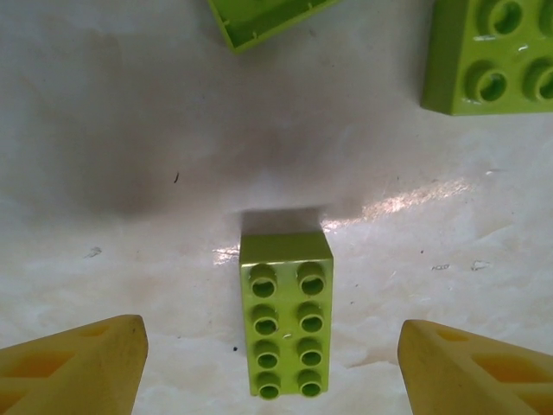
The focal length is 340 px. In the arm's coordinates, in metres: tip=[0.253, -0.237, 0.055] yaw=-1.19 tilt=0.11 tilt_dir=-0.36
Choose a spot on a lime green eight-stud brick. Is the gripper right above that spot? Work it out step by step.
Lime green eight-stud brick: pixel (286, 316)
Spot straight below the gripper: (268, 291)
Gap right in the picture ≈ 0.006 m
Gap up in the picture ≈ -0.013 m
Picture right, in the arm's axes = (cos(yaw), sin(yaw)) = (cos(-1.19), sin(-1.19)) = (0.372, -0.928)
Picture up, in the arm's axes = (-sin(yaw), cos(yaw)) = (0.928, 0.372)
Move = gap right · picture right + gap up · picture up = 0.006 · (0.372, -0.928) + (-0.013) · (0.928, 0.372) = (-0.010, -0.010) m
New position = tip + move = (0.253, -0.237) + (-0.010, -0.010) = (0.243, -0.247) m
Distance to move = √((-0.010)² + (-0.010)²) = 0.014 m
Lined up (within 0.02 m)? 0.014 < 0.02, so yes
